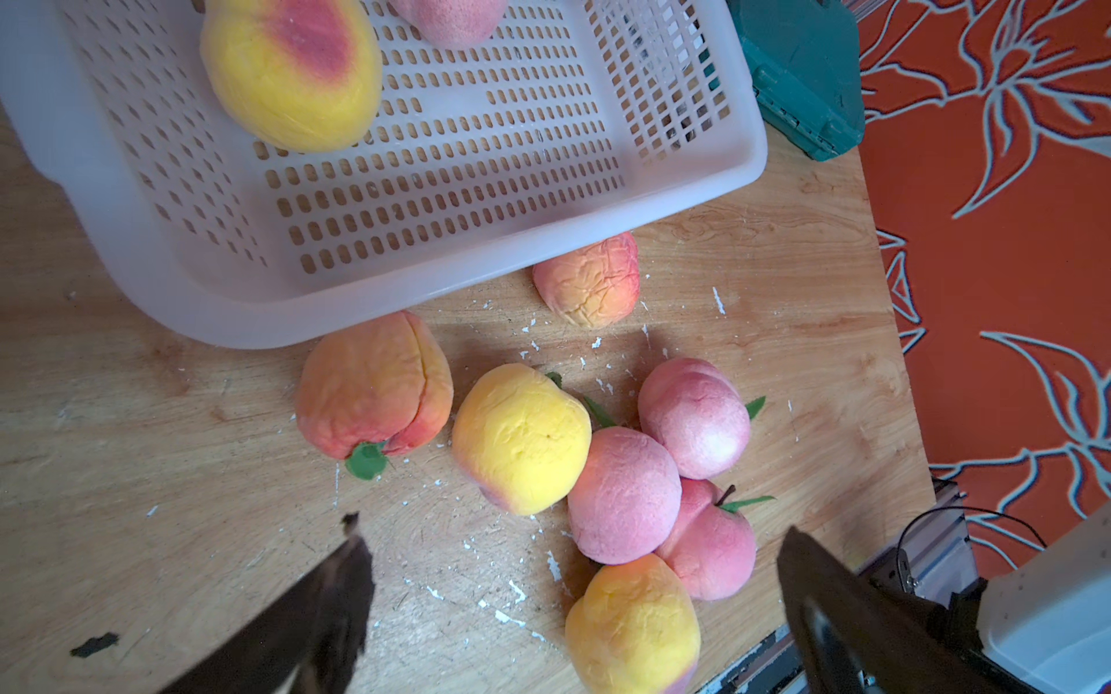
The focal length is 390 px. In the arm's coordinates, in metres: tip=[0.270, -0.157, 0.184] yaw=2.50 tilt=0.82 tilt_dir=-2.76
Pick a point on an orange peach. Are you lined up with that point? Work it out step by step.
Orange peach: pixel (588, 283)
Going straight down, the gripper lands at: (427, 476)
Gap right in the image ≈ 0.079 m
Gap up in the image ≈ 0.110 m
Image right, in the arm's axes = (cos(yaw), sin(yaw)) = (cos(2.50), sin(2.50)) = (-0.801, 0.598)
Image up, in the arm's axes = (-sin(yaw), cos(yaw)) = (-0.598, -0.801)
Move = gap right × image right + gap up × image up = 0.079 × (-0.801, 0.598) + 0.110 × (-0.598, -0.801) = (-0.129, -0.041) m
New position = tip + move = (0.270, -0.157) + (-0.129, -0.041) = (0.141, -0.198) m
Distance to move = √((-0.129)² + (-0.041)²) = 0.135 m
Lined up (within 0.02 m)? 0.135 ≥ 0.02, so no
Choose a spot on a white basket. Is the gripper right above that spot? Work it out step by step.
White basket: pixel (541, 140)
Going straight down, the gripper lands at: (427, 476)
Gap right in the image ≈ 0.070 m
Gap up in the image ≈ 0.235 m
Image right, in the arm's axes = (cos(yaw), sin(yaw)) = (cos(2.50), sin(2.50)) = (-0.801, 0.598)
Image up, in the arm's axes = (-sin(yaw), cos(yaw)) = (-0.598, -0.801)
Move = gap right × image right + gap up × image up = 0.070 × (-0.801, 0.598) + 0.235 × (-0.598, -0.801) = (-0.197, -0.146) m
New position = tip + move = (0.270, -0.157) + (-0.197, -0.146) = (0.073, -0.303) m
Distance to move = √((-0.197)² + (-0.146)²) = 0.245 m
Lined up (within 0.02 m)? 0.245 ≥ 0.02, so no
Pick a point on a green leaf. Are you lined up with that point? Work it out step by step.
Green leaf: pixel (368, 461)
Going straight down, the gripper lands at: (427, 476)
Gap right in the image ≈ -0.036 m
Gap up in the image ≈ 0.013 m
Image right, in the arm's axes = (cos(yaw), sin(yaw)) = (cos(2.50), sin(2.50)) = (-0.801, 0.598)
Image up, in the arm's axes = (-sin(yaw), cos(yaw)) = (-0.598, -0.801)
Move = gap right × image right + gap up × image up = -0.036 × (-0.801, 0.598) + 0.013 × (-0.598, -0.801) = (0.021, -0.032) m
New position = tip + move = (0.270, -0.157) + (0.021, -0.032) = (0.291, -0.189) m
Distance to move = √(0.021² + (-0.032)²) = 0.038 m
Lined up (within 0.02 m)? 0.038 ≥ 0.02, so no
